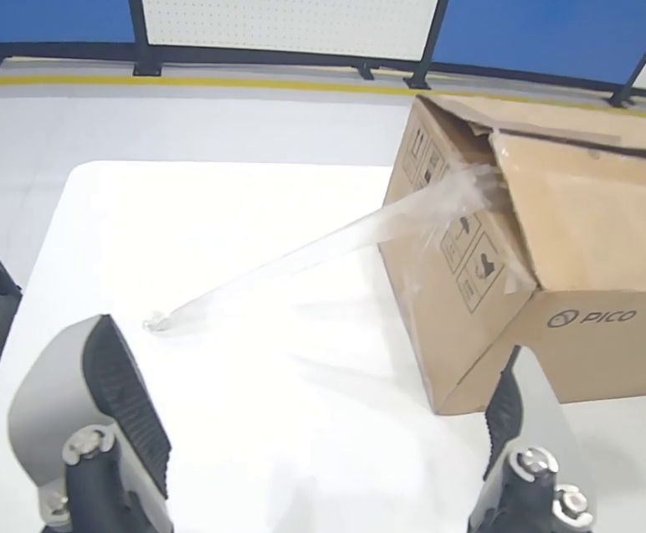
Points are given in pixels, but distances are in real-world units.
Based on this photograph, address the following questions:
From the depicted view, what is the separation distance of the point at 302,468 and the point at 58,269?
0.311 meters

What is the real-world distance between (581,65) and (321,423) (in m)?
3.056

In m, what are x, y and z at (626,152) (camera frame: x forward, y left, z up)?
(0.320, -0.234, 0.088)

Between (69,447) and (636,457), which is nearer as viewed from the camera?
(69,447)

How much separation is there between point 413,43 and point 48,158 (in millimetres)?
1898

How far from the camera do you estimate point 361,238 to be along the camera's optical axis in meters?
0.302

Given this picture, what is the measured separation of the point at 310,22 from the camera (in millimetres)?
2185

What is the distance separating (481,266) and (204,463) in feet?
0.800

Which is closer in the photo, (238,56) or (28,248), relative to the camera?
(28,248)

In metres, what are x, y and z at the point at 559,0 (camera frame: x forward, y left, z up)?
(2.278, -1.258, 1.424)

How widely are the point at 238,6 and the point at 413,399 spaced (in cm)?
226.4

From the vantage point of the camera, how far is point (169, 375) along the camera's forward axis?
0.325m

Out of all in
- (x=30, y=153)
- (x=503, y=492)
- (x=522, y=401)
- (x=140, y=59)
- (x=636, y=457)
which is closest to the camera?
(x=503, y=492)

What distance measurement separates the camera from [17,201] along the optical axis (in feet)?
4.269

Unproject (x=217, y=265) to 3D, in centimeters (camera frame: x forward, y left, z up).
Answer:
(42.4, 11.1, 0.1)

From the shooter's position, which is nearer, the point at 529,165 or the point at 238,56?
the point at 529,165

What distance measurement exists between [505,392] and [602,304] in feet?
0.576

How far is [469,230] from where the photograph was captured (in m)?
0.288

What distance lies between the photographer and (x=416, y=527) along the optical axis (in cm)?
26.7

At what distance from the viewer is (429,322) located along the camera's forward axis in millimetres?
341

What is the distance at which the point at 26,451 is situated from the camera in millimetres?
77

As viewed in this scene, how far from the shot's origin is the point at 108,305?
0.367m

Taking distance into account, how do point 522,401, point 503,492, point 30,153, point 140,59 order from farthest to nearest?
1. point 140,59
2. point 30,153
3. point 522,401
4. point 503,492
